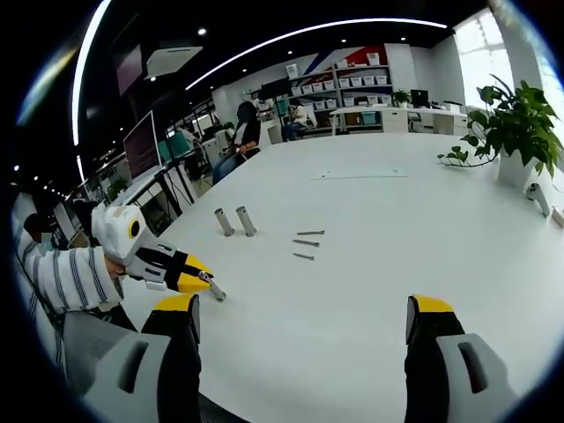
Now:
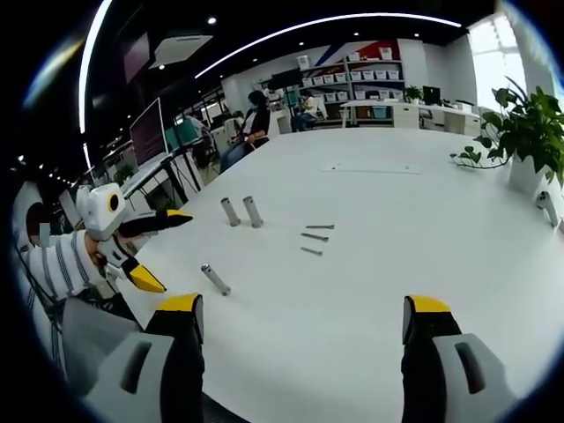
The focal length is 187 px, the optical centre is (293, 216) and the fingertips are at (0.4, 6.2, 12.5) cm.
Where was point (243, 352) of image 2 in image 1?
[240, 354]
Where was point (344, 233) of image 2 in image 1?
[335, 237]
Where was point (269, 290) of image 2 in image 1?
[264, 294]
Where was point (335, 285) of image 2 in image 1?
[328, 288]
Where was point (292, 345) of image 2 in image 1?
[287, 347]
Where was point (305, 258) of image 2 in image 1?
[299, 263]
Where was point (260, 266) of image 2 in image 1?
[255, 272]
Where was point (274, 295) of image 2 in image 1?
[269, 299]
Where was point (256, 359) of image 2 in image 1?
[253, 361]
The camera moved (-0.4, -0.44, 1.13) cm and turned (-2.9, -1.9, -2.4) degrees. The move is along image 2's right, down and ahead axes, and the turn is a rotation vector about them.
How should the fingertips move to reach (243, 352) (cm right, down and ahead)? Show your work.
Match in image 1: (240, 354)
Lens distortion: too large to triangulate
Estimated depth: about 18.1 cm
Right of the camera: about -6.2 cm
Down from the camera: about 16.9 cm
Offset = (right, down, depth) - fingertips = (-6.2, 16.9, 18.1) - (0.4, 6.2, 12.5) = (-6.6, 10.7, 5.6) cm
Between the fingers? no
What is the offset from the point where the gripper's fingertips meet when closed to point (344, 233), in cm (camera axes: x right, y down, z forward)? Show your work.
Match in image 1: (335, 237)
Lens distortion: small
With the camera's turn undone = (335, 237) rotated by (2.9, 1.9, 2.4) degrees = (341, 229)
Shift in y = 229 - 233 = -4 px, too small to triangulate
Estimated depth: about 31.4 cm
Right of the camera = (x - centre x) * depth / focal length = (344 - 293) * 31.4 / 187 = 8.6 cm
Down from the camera = (y - centre y) * depth / focal length = (233 - 216) * 31.4 / 187 = 2.9 cm
Offset = (right, down, depth) - fingertips = (8.6, 2.9, 31.4) - (0.4, 6.2, 12.5) = (8.2, -3.3, 18.9) cm
Between the fingers? no
